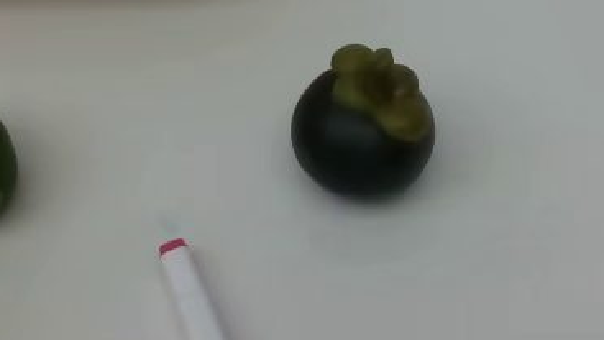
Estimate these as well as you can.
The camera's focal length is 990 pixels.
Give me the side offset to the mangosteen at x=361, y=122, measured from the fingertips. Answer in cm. 2.3 cm to the right or so.
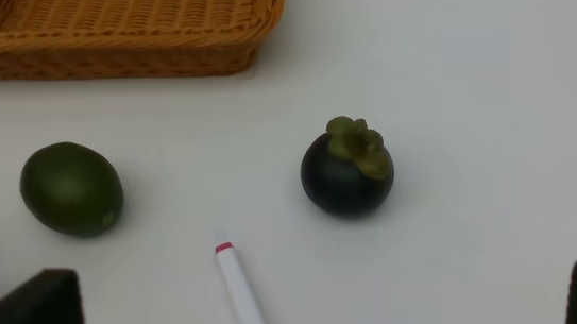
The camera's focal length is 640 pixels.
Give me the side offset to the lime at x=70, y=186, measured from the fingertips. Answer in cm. 15.1 cm to the left or so.
